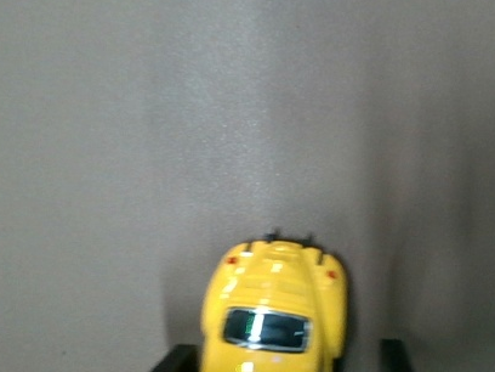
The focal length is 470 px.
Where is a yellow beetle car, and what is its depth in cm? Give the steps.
Location: (274, 302)
Edge pixels: (203, 350), (332, 359)
Apparent size = sqrt((332 - 203)^2 + (359 - 350)^2) = 129 px
Real size ≈ 3.8 cm
Depth = focal length * real size / apparent size = 470 * 3.8 / 129 = 13.8 cm
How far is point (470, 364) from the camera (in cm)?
16.5
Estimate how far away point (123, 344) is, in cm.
17.2
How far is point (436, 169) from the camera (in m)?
0.16
